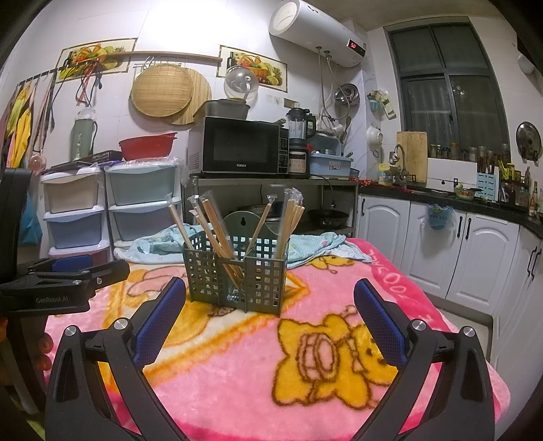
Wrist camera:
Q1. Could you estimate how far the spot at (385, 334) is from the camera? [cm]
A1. ~6.9 cm

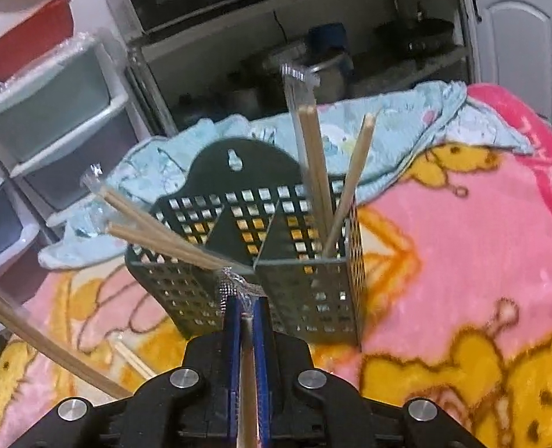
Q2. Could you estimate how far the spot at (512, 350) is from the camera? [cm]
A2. ~22.2 cm

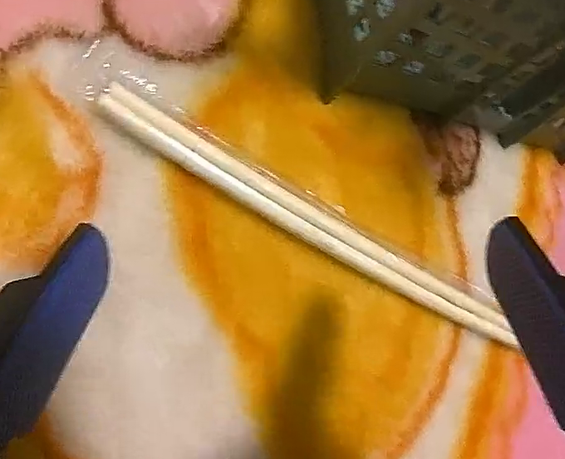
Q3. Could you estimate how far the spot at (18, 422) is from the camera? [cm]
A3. ~7.3 cm

